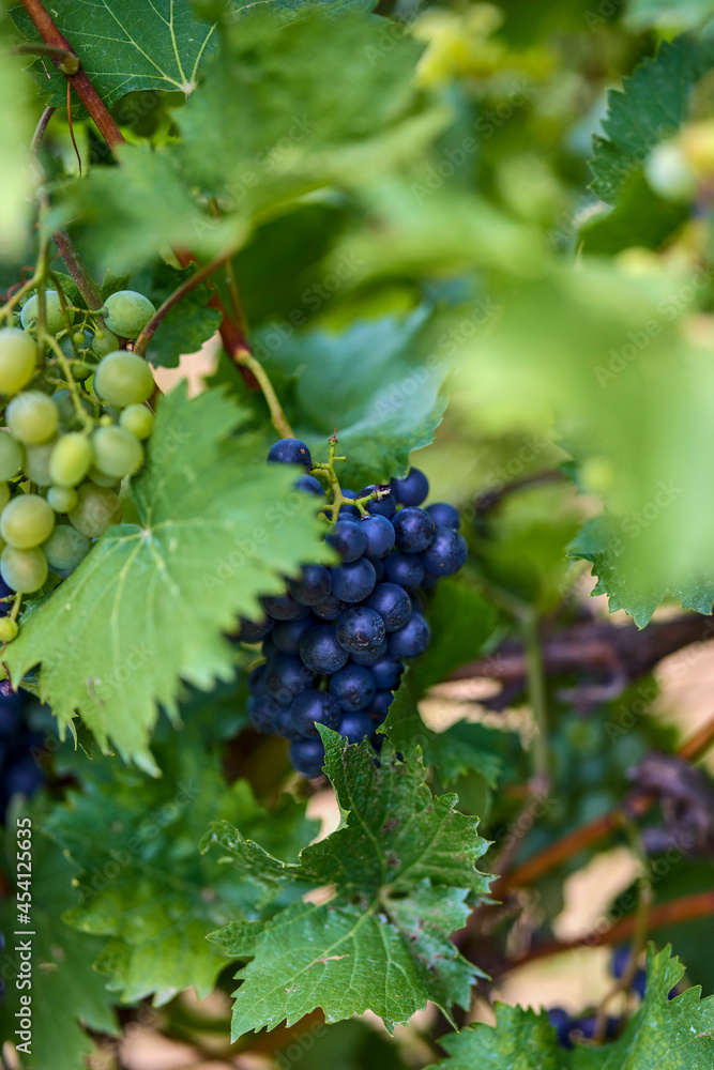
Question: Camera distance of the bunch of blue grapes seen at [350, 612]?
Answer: 40.1 centimetres

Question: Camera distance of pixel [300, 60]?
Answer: 34.7 centimetres

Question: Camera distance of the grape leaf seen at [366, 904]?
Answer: 42.7 centimetres

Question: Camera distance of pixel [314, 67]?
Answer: 34.7 centimetres

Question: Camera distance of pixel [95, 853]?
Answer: 48.3 centimetres

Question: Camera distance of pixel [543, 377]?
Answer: 27.9 centimetres

